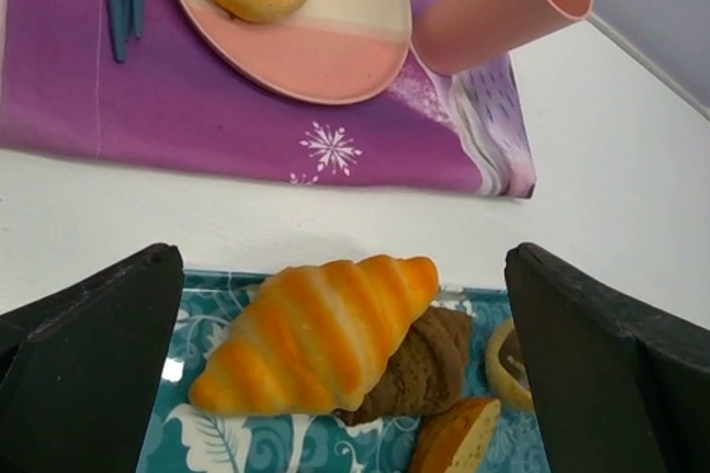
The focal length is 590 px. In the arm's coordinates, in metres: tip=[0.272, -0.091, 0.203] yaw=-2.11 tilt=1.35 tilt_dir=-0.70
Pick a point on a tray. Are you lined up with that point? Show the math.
Tray: at (200, 466)
Going straight down, the gripper lands at: (119, 346)
Offset right in the picture ≈ 0.048 m
Offset up in the picture ≈ -0.055 m
Picture right, in the arm's axes = (cos(yaw), sin(yaw)) = (cos(-2.11), sin(-2.11)) = (-0.513, -0.858)
Picture up, in the arm's axes = (-sin(yaw), cos(yaw)) = (0.858, -0.513)
Move = offset right × picture right + offset up × picture up = 0.048 × (-0.513, -0.858) + (-0.055) × (0.858, -0.513) = (-0.072, -0.013) m
Goal = tip + move = (0.272, -0.091) + (-0.072, -0.013) = (0.200, -0.104) m
Distance to move = √((-0.072)² + (-0.013)²) = 0.073 m
Lined up (within 0.02 m)? 0.073 ≥ 0.02, so no
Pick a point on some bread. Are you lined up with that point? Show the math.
Bread: at (455, 437)
Going straight down, the gripper lands at: (119, 346)
Offset right in the picture ≈ 0.194 m
Offset up in the picture ≈ -0.041 m
Picture right, in the arm's axes = (cos(yaw), sin(yaw)) = (cos(-2.11), sin(-2.11)) = (-0.513, -0.858)
Picture up, in the arm's axes = (-sin(yaw), cos(yaw)) = (0.858, -0.513)
Move = offset right × picture right + offset up × picture up = 0.194 × (-0.513, -0.858) + (-0.041) × (0.858, -0.513) = (-0.135, -0.145) m
Goal = tip + move = (0.272, -0.091) + (-0.135, -0.145) = (0.137, -0.236) m
Distance to move = √((-0.135)² + (-0.145)²) = 0.198 m
Lined up (within 0.02 m)? 0.198 ≥ 0.02, so no
